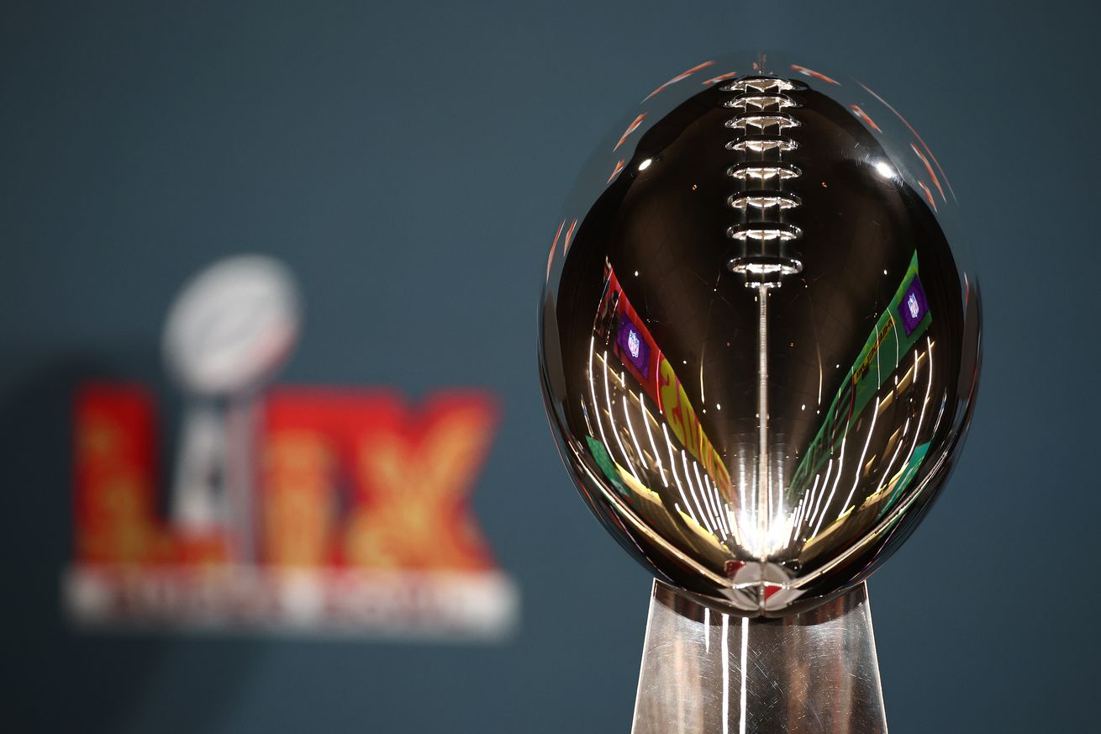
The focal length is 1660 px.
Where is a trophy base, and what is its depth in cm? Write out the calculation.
Position in the image: (759, 669)
Endpoints: (642, 669), (877, 671)
Apparent span = √((877 − 642)² + (671 − 669)²) = 235 px
True span ≈ 9.3 cm
Depth = focal length × true span / apparent span = 1660 × 9.3 / 235 = 65.7 cm
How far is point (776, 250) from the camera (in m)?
0.589
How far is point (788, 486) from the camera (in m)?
0.587
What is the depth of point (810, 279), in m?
0.589
